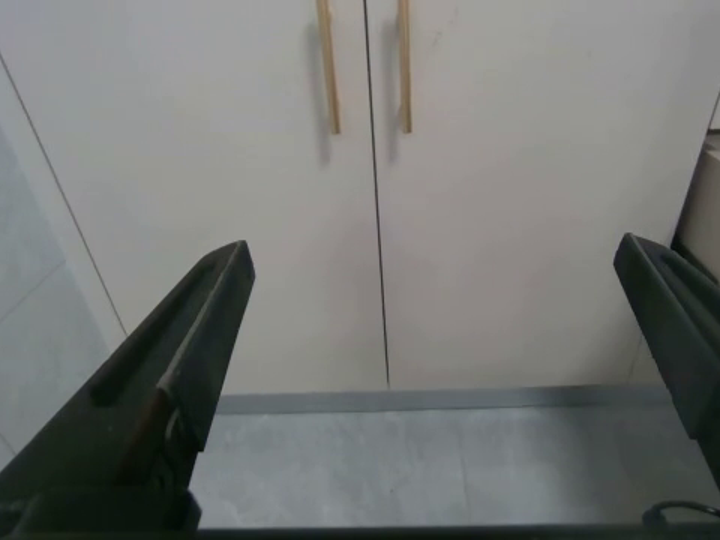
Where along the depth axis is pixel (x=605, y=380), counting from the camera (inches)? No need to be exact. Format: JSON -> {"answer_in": 31}
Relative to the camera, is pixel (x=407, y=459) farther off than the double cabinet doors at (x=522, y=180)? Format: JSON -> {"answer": true}
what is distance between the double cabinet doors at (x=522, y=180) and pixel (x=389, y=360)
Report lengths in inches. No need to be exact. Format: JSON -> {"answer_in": 14}
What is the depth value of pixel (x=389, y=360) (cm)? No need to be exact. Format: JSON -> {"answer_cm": 79}
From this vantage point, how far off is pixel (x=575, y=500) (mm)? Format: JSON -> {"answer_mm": 767}
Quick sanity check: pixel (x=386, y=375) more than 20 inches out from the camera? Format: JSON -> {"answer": true}
